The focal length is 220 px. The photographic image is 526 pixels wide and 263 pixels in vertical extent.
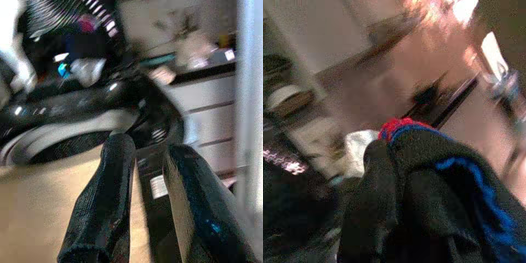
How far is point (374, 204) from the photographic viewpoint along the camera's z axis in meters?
0.057

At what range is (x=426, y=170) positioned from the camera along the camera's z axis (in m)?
0.063

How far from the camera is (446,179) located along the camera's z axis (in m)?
0.067

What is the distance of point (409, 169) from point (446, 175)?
1.2cm

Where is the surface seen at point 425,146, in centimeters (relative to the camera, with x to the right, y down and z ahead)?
(0.9, 0.5, 6.8)

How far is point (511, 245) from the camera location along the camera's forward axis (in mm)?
57

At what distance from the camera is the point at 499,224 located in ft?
0.192

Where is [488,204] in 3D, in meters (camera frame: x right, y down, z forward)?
(0.025, 0.019, 0.060)

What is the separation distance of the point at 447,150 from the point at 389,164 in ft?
0.056

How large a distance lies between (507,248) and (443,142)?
31 mm

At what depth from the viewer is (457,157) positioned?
0.064 metres

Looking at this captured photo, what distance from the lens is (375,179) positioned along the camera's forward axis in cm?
6.0

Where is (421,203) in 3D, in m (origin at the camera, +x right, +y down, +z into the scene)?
(0.007, 0.018, 0.058)

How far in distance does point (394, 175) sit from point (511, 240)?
3.3cm

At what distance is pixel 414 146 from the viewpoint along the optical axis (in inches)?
2.72

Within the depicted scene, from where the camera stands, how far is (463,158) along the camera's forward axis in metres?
0.064
